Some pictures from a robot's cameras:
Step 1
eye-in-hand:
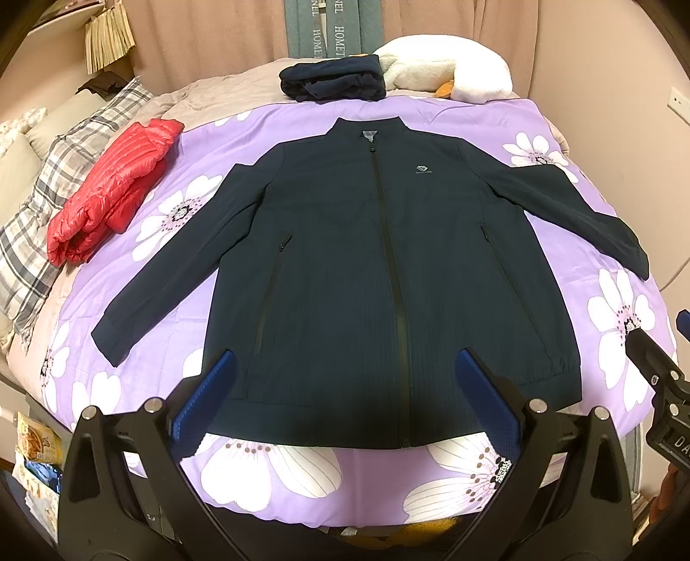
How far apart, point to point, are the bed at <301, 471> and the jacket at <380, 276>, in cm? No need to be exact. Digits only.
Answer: 26
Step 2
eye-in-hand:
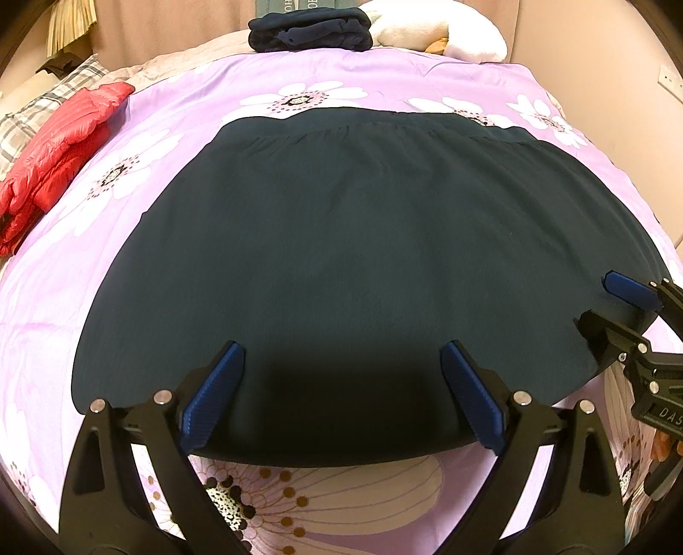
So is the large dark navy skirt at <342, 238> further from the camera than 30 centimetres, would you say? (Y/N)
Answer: N
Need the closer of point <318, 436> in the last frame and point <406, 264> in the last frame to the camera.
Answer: point <318, 436> in the last frame
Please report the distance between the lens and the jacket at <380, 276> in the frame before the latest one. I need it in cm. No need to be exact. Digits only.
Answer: 35
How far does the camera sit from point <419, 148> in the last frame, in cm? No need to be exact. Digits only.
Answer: 21
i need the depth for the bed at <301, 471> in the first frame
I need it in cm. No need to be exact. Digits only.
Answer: 22
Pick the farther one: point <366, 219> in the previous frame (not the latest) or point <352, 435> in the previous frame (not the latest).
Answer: point <366, 219> in the previous frame (not the latest)
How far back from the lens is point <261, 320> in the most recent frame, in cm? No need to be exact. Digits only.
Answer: 12
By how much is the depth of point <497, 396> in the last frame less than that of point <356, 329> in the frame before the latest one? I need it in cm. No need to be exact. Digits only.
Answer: 24
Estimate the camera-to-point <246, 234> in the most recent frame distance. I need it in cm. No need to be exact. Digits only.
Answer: 16
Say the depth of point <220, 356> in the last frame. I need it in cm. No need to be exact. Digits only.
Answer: 10
